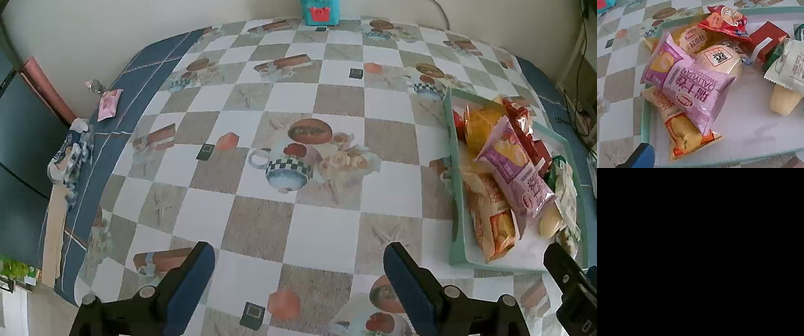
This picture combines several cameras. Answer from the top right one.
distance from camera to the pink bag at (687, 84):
16.7 centimetres
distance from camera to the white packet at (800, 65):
17.5 centimetres
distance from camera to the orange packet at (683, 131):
18.2 centimetres
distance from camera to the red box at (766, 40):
23.6 centimetres
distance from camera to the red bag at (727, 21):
23.0 centimetres
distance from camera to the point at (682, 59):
17.9 centimetres
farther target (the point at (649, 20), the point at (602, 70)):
The point at (649, 20)
